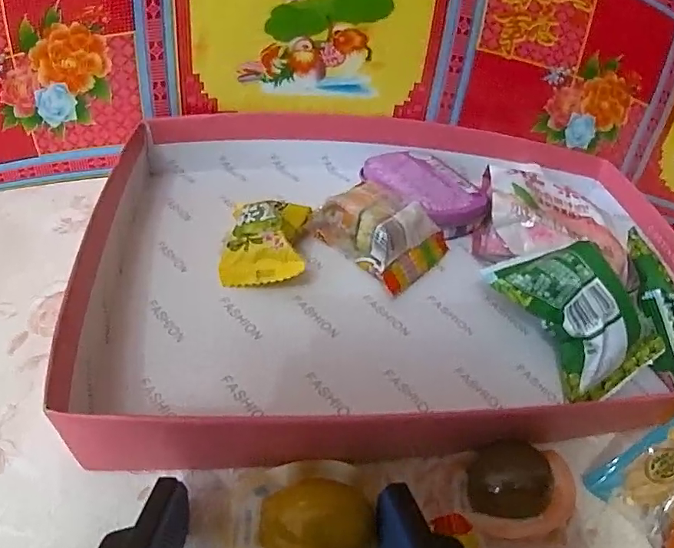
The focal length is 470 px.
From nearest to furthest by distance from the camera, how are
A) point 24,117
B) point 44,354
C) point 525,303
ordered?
point 44,354 < point 525,303 < point 24,117

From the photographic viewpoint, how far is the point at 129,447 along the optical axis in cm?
10.4

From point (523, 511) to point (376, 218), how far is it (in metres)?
0.118

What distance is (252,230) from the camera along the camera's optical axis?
0.569 ft

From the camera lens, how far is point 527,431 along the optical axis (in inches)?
5.03

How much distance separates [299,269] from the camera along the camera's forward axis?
0.169 m

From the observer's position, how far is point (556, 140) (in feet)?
0.856

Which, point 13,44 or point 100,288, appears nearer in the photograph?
point 100,288

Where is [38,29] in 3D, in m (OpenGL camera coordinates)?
(-0.136, 0.130, -0.174)

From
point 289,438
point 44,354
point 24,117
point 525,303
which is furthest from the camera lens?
point 24,117

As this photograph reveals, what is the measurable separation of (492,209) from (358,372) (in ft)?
0.315

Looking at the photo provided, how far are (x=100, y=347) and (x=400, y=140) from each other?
18.5 cm

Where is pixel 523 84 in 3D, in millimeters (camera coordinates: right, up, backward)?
(106, 111, -235)

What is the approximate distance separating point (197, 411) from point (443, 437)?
74 millimetres

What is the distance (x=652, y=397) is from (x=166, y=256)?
190 millimetres

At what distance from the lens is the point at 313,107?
236mm

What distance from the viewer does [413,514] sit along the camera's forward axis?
0.306 feet

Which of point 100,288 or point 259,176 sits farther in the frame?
point 259,176

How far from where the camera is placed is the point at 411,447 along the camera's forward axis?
0.404 feet

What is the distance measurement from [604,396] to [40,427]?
0.202 meters

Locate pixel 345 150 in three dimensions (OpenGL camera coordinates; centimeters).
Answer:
(0.6, 6.7, -24.7)

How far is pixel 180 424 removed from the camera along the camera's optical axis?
0.324ft
